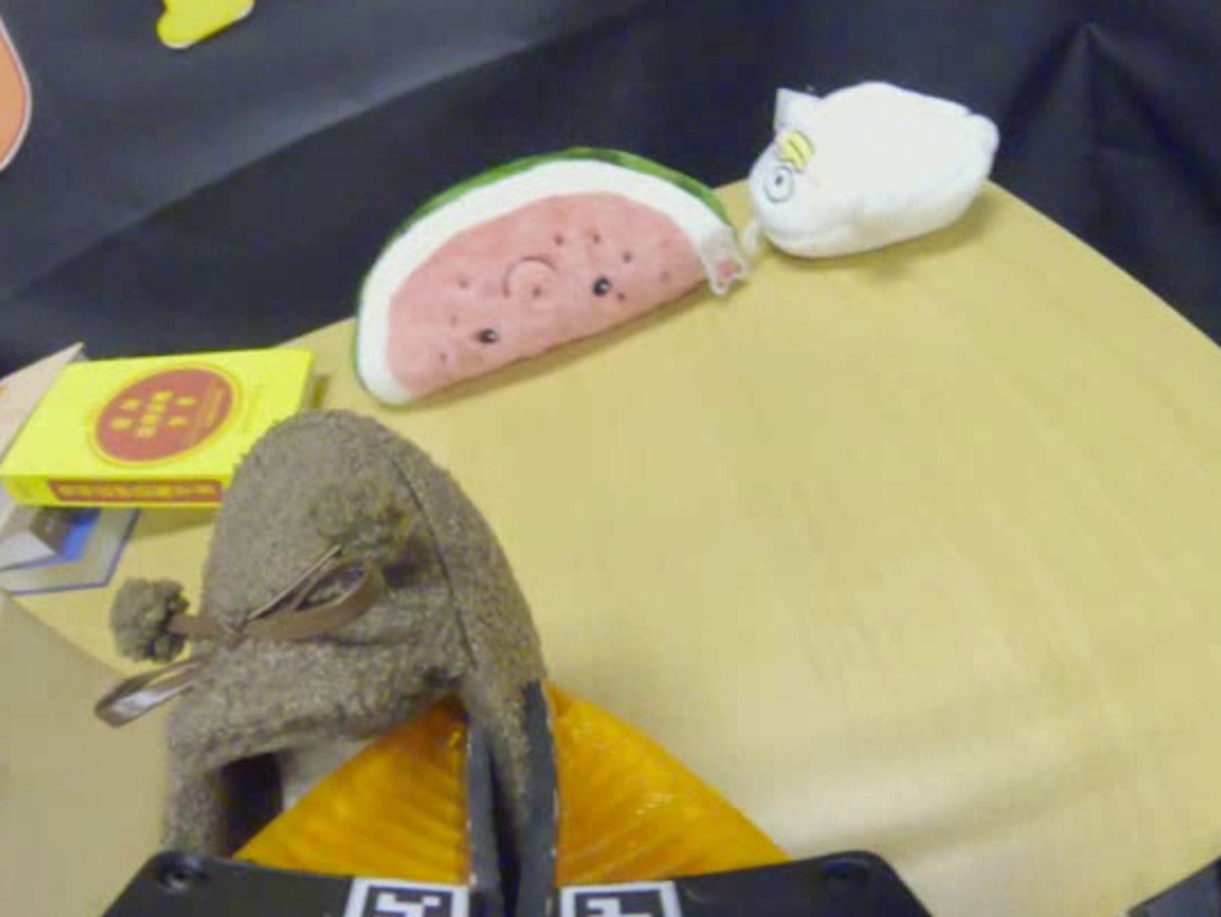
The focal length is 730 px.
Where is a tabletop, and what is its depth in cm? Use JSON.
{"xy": [1020, 582], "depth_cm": 28.2}
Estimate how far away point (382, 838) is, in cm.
8.2
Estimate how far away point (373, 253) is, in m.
0.832
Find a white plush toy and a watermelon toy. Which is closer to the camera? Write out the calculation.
White plush toy: pixel (872, 169), depth ≈ 47.4 cm
Watermelon toy: pixel (543, 275), depth ≈ 52.2 cm
Depths: 47.4 < 52.2
Closer: white plush toy
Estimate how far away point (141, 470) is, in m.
0.499
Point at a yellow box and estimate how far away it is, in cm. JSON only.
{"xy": [157, 425], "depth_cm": 54.3}
